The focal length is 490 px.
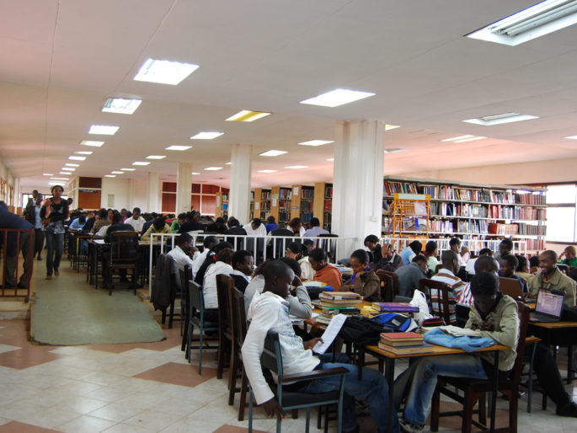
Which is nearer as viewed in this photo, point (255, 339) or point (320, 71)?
point (255, 339)

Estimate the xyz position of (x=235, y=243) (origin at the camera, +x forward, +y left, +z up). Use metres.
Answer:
(7.21, 0.78, -0.40)

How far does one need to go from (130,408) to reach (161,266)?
236 centimetres

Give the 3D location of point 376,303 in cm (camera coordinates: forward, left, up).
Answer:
(395, -72, -71)

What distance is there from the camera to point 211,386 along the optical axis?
4050 millimetres

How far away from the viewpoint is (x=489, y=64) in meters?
5.19

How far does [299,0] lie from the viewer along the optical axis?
12.3ft

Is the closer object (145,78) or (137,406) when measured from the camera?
(137,406)

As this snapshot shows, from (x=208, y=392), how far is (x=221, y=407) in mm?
323

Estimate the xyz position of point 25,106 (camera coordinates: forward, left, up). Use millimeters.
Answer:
(8849, 4752, 1988)

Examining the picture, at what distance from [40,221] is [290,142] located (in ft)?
19.3

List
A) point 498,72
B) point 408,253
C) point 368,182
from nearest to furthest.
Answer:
point 498,72 < point 408,253 < point 368,182

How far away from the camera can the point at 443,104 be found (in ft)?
23.0

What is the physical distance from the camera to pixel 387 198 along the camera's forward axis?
32.1 feet

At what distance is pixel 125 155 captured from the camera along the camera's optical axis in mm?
15875

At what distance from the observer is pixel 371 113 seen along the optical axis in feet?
25.6

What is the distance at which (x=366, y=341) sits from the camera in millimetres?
2918

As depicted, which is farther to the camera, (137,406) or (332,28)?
(332,28)

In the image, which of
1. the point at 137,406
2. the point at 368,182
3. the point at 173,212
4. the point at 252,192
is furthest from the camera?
the point at 173,212

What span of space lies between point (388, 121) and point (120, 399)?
20.8ft

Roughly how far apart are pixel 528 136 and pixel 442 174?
734 cm

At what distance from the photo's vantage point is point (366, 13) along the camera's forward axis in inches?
156

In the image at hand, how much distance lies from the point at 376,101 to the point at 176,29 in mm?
3420
